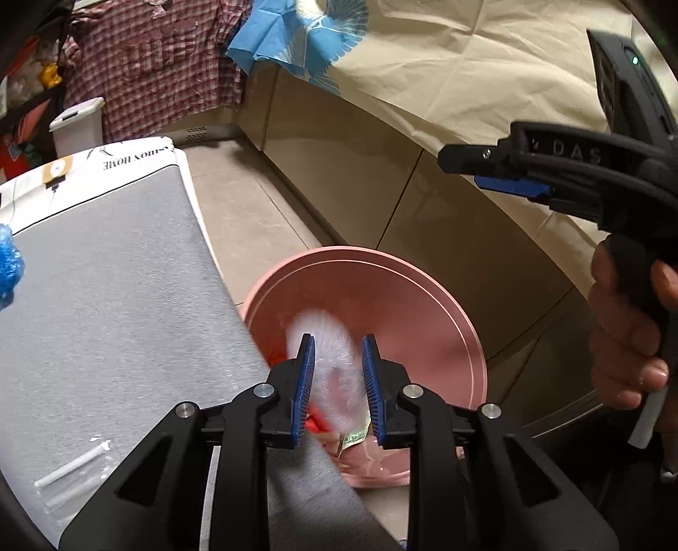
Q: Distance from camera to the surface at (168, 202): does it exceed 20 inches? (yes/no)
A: no
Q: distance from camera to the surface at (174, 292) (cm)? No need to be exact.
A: 15 centimeters
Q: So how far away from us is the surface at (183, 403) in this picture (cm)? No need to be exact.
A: 6 centimeters
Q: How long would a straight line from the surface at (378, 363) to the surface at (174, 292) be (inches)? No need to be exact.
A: 6 inches
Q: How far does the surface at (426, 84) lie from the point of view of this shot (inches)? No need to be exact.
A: 10 inches
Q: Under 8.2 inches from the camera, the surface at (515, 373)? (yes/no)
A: no
